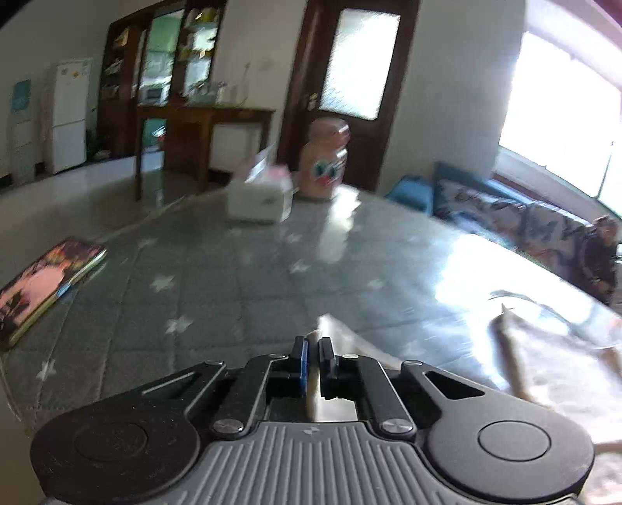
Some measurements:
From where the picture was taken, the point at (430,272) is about 38 centimetres away.
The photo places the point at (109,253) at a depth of 27 centimetres.
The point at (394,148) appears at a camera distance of 187 centimetres.
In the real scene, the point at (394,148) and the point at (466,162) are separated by 53 centimetres, point to point.
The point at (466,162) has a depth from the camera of 171 centimetres.
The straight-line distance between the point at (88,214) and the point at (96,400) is 228 centimetres.
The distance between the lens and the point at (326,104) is 219 centimetres.
